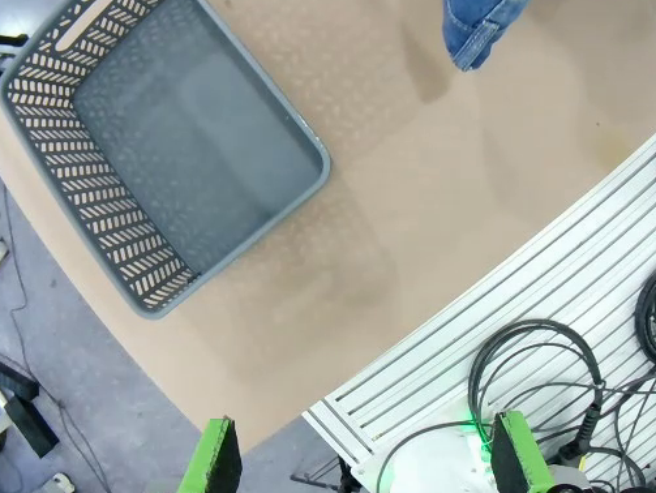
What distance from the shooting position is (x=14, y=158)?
530 millimetres

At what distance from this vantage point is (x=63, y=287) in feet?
5.025

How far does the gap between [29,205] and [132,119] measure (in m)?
0.199

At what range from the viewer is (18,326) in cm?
158.5

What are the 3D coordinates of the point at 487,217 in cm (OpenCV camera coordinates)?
(16.6, -3.2, 47.5)

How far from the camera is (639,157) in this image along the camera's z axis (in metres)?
0.568

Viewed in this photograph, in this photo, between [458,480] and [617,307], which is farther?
[617,307]

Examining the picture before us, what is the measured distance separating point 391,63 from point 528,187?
0.193 m

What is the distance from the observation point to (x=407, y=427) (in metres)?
0.677

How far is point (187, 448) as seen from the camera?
1.586 meters

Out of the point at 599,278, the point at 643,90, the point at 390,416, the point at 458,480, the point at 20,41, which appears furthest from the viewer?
the point at 20,41

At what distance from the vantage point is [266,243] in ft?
1.667

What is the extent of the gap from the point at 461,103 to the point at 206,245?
0.312 metres

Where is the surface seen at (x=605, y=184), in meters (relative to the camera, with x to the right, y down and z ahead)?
(0.389, -0.093, 0.581)

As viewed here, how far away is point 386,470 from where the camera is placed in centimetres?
67.6

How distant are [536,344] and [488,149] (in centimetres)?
32.5

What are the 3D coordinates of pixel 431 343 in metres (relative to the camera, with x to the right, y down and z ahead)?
(0.147, 0.138, 0.652)

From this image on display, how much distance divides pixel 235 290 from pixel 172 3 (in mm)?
338

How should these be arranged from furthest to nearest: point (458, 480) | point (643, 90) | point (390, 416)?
1. point (390, 416)
2. point (458, 480)
3. point (643, 90)

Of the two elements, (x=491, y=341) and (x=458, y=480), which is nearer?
(x=458, y=480)

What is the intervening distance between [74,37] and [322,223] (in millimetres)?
339

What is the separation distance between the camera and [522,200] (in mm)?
467

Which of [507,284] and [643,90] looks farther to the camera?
[507,284]
